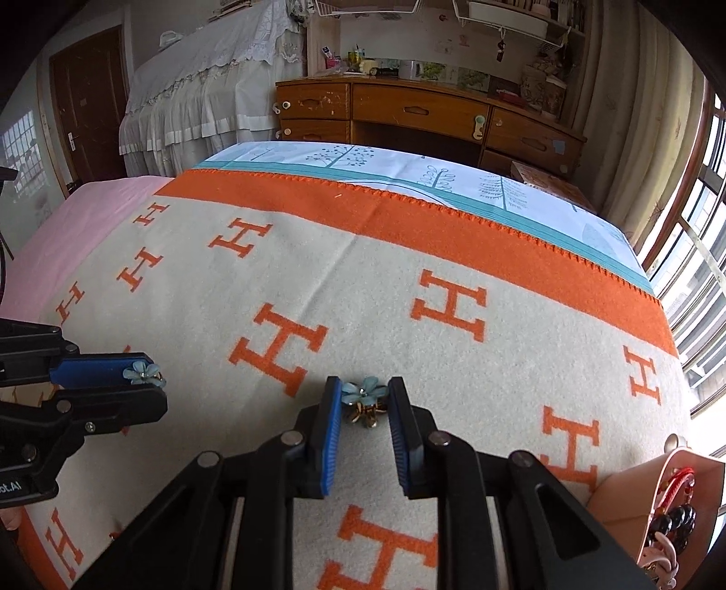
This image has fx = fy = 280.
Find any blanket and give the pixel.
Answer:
x=409, y=336
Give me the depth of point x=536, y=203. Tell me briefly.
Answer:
Maybe 27.1 centimeters.
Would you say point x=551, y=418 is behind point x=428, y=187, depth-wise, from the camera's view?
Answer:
No.
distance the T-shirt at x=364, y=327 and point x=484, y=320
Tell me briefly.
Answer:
No T-shirt in view, so I can't say.
